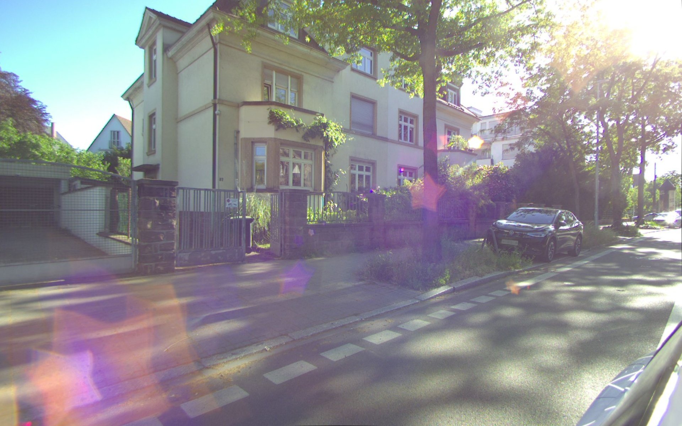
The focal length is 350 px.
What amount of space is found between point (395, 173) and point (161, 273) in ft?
50.4

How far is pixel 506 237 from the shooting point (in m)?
11.0

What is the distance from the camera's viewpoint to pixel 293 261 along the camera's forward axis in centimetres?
876

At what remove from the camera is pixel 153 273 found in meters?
6.92

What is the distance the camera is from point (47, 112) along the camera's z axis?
40.2 m

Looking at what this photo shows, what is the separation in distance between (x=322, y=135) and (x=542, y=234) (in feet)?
28.6

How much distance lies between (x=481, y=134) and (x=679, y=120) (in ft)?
55.4

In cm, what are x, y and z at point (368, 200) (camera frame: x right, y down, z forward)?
(106, -26, 1161)

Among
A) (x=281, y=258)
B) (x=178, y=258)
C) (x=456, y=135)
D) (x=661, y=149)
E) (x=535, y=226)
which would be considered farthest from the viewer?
(x=661, y=149)

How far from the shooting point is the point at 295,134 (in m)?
14.0

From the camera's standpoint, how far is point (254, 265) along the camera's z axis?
313 inches

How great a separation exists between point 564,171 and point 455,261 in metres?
22.9

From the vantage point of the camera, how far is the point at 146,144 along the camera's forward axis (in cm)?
1738

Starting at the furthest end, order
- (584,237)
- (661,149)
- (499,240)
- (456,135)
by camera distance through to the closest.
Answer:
1. (661,149)
2. (456,135)
3. (584,237)
4. (499,240)

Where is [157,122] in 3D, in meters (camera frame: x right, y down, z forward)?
(-8.25, -3.82, 16.21)

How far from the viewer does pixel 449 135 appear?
2479 cm

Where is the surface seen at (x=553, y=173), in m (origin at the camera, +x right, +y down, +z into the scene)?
(16.04, -2.51, 26.09)

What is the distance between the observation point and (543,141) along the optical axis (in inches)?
1368

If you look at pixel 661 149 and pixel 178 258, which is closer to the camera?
pixel 178 258

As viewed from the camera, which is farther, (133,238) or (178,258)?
(178,258)

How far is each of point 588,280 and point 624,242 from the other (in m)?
12.4

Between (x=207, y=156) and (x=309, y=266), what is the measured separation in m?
7.81
